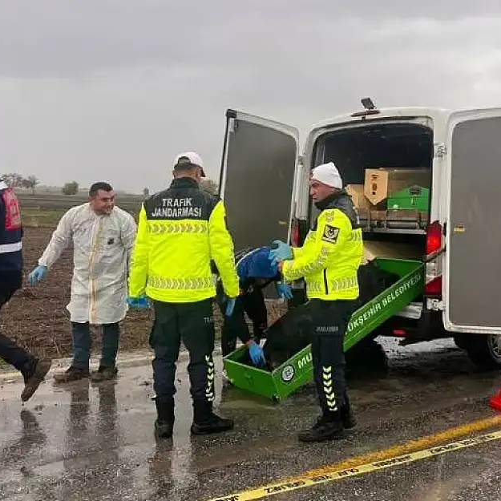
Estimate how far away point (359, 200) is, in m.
6.445
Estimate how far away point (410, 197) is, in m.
6.105
